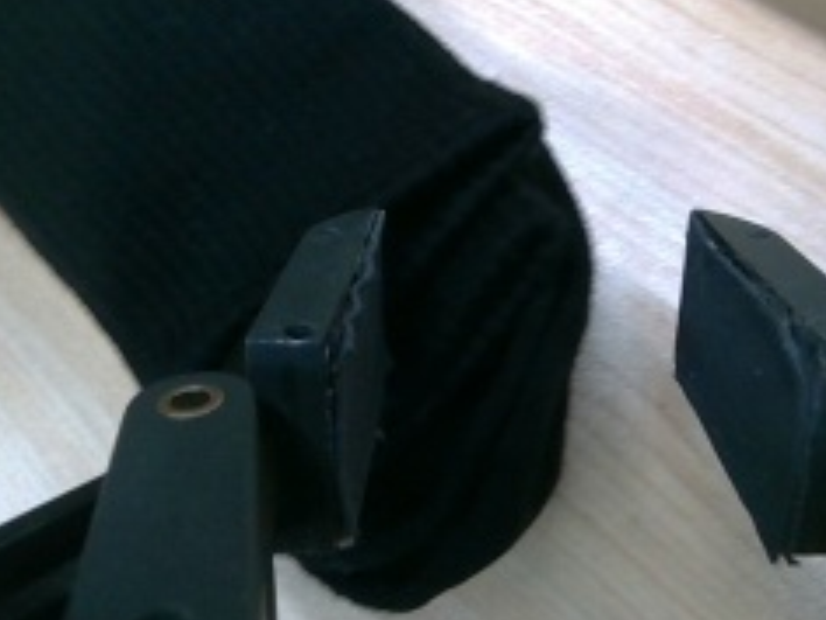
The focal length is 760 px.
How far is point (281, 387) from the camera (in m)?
0.070
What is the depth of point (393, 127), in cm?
12.6
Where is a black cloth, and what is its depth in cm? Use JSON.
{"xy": [131, 54], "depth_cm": 13.6}
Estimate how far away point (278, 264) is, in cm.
12.1
